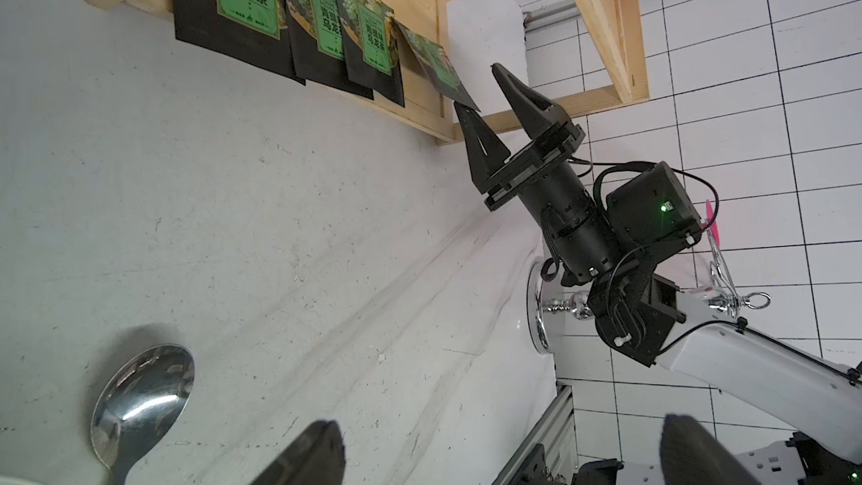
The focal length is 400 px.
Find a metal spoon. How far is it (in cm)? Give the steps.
Location: (144, 396)
Edges: (94, 410), (155, 445)
Apparent size = sqrt((155 - 94)^2 + (445 - 410)^2) = 70 px
Physical size: about 3.1 cm
Depth = focal length * physical size / apparent size = 400 * 3.1 / 70 = 17.7 cm
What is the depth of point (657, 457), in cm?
73.8
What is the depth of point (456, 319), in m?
0.47
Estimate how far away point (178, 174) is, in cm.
22.1
